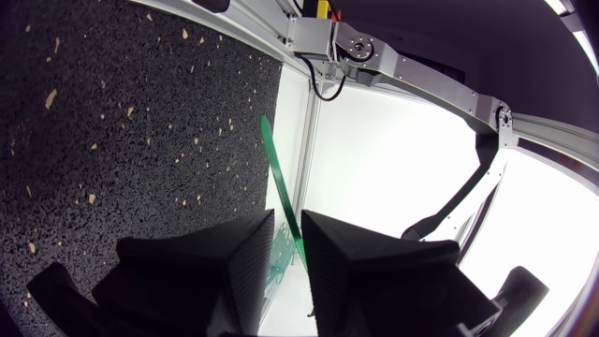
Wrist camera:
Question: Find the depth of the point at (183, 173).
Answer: It's about 16.6cm away.

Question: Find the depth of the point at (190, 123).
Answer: It's about 16.2cm away.

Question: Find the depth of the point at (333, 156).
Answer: It's about 75.1cm away.

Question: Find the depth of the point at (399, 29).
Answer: It's about 219.3cm away.

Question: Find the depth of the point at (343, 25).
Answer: It's about 26.1cm away.

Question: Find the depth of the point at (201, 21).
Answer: It's about 13.2cm away.

